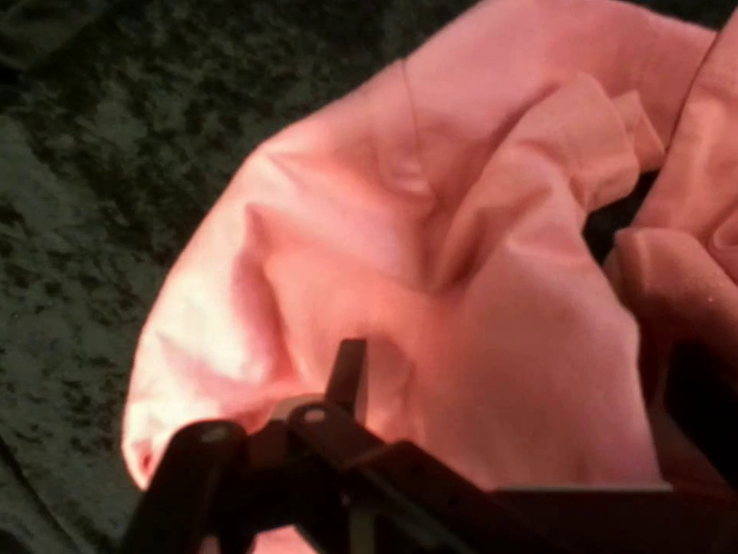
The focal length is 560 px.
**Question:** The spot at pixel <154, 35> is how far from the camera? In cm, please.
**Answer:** 17.4

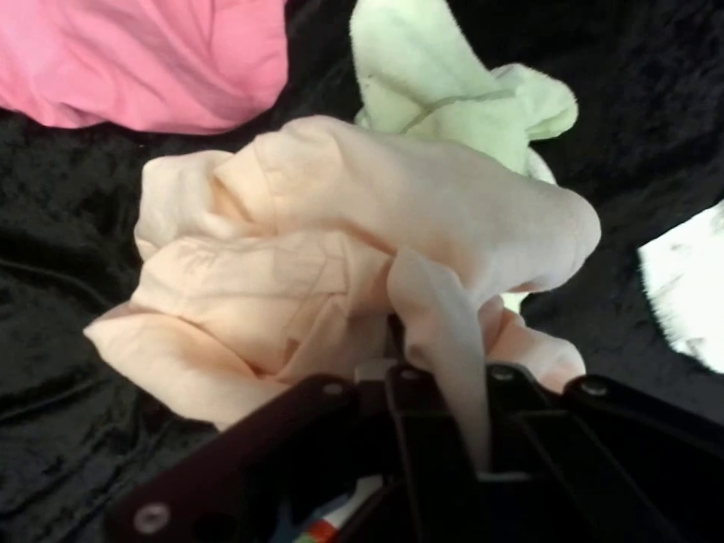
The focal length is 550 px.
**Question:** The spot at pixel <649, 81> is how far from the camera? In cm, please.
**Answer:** 39.7

